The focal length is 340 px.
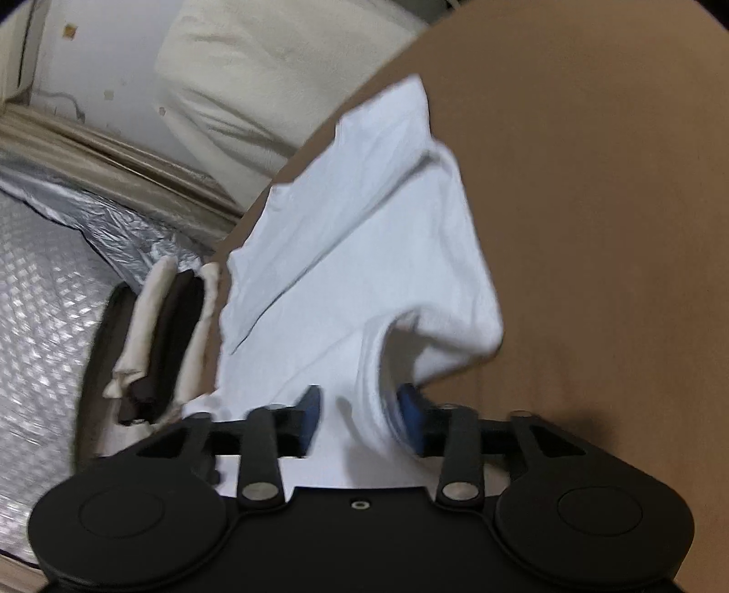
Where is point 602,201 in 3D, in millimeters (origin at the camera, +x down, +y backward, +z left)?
(-61, -137, -125)

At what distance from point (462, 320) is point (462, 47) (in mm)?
369

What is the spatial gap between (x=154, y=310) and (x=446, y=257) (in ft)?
2.060

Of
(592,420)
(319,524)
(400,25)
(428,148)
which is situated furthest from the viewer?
(400,25)

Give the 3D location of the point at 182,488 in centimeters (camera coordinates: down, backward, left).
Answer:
(3.3, -5.4, 3.4)

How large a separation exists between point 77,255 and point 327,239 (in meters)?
1.251

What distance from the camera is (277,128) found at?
77.7cm

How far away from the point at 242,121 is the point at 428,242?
0.830 m

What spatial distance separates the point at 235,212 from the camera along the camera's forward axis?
54.52 inches

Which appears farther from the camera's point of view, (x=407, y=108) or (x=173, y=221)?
(x=173, y=221)

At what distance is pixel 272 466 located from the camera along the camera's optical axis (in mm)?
67

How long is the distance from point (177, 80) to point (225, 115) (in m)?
0.204

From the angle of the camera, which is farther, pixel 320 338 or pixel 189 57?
pixel 189 57

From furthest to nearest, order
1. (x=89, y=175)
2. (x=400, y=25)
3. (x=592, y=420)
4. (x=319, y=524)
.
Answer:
1. (x=89, y=175)
2. (x=400, y=25)
3. (x=592, y=420)
4. (x=319, y=524)

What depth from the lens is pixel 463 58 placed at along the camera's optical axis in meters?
0.300

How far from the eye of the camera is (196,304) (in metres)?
0.704

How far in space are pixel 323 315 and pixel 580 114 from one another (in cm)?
26.6

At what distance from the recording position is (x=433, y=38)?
1.297 ft

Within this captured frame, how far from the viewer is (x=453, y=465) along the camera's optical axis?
6.7cm

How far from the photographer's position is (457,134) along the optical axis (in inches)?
10.04

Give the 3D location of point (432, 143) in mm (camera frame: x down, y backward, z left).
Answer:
(-156, -272, -65)

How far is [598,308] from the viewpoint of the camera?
0.126m
